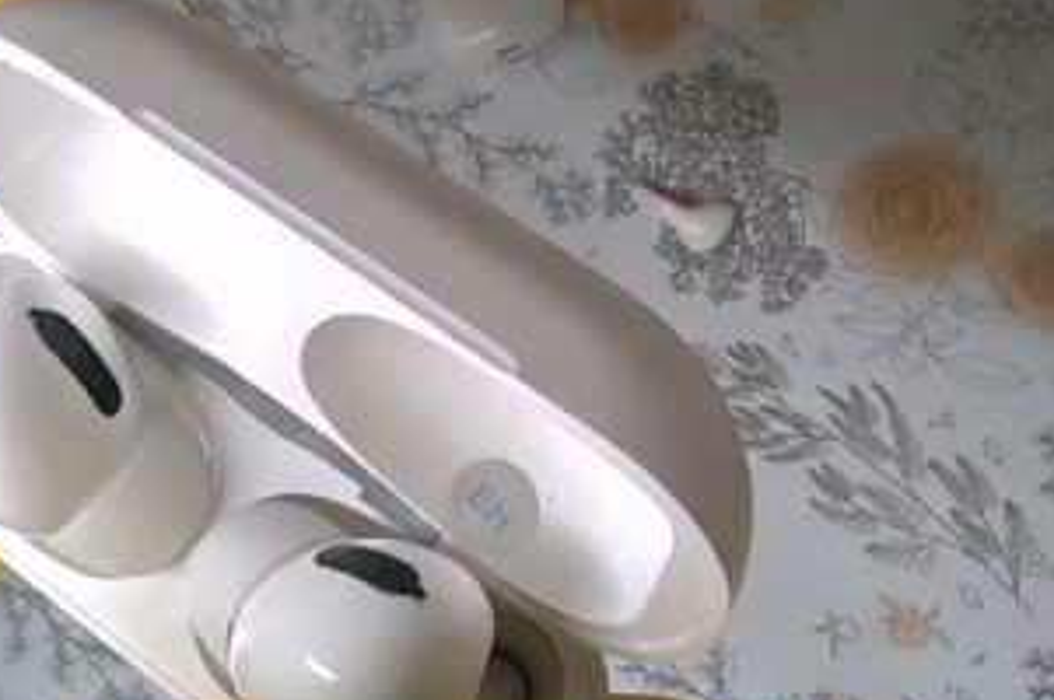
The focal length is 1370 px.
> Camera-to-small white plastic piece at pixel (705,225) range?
0.386 m
